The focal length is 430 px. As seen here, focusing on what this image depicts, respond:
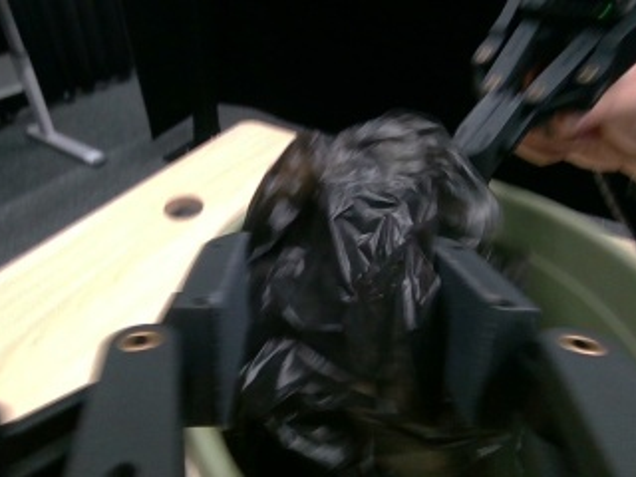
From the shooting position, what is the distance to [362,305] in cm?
9.5

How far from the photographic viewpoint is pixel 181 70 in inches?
61.28

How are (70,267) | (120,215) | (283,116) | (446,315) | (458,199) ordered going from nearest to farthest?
(446,315) → (458,199) → (70,267) → (120,215) → (283,116)

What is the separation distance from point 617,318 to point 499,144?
10.6 cm

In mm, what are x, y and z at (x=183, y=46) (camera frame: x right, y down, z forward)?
(-477, -681, 1501)

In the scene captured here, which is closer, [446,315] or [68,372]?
[446,315]

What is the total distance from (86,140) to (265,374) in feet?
7.183

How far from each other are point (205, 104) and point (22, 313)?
55.55 inches

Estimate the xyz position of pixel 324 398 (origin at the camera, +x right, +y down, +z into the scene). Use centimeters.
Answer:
(0.1, 3.6, 9.7)

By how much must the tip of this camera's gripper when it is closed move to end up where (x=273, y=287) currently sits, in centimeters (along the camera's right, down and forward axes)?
(-1.4, 0.5, -0.8)

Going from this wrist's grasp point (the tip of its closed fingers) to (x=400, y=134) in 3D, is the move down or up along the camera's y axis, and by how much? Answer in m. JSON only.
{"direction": "up", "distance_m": 0.041}

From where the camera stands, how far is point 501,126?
19.5 cm

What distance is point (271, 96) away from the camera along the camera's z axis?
5.500 ft

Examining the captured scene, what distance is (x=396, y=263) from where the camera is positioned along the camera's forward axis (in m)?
0.096

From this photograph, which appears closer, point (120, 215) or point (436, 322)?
point (436, 322)

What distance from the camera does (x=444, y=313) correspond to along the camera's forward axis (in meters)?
0.092

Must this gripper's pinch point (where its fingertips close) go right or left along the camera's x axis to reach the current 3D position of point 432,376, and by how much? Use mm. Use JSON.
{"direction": "right", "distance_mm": 21}

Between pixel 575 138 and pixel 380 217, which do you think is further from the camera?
pixel 575 138

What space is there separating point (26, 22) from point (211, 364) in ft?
8.264

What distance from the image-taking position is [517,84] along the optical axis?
0.215m

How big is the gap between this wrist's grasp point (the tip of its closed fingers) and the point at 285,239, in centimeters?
1.4

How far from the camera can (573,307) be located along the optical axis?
235 mm

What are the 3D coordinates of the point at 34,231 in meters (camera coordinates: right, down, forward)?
(-0.993, -0.024, 1.451)

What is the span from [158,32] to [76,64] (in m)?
1.117

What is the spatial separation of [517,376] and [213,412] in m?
0.053

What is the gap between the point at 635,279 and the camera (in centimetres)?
21.0

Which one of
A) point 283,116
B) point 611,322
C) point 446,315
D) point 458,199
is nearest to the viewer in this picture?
point 446,315
